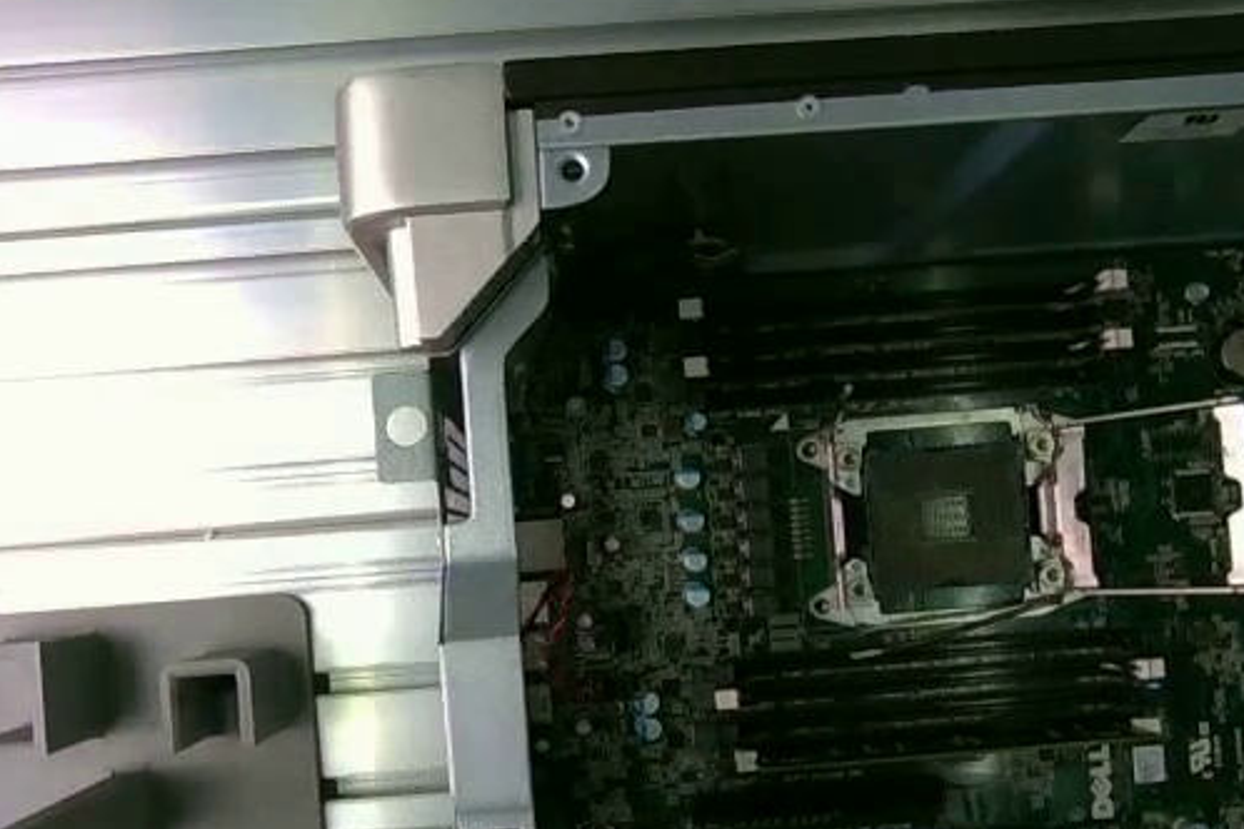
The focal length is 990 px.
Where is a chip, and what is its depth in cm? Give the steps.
Location: (942, 490)
Edges: (939, 427), (955, 608)
Size in the image = sqrt((955 - 939)**2 + (608 - 427)**2) = 182 px
Physical size ~ 6.5 cm
Depth = focal length * physical size / size in the image = 990 * 6.5 / 182 = 35.4 cm
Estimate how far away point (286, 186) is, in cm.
37.2
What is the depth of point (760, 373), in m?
0.352
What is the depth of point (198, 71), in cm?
37.2
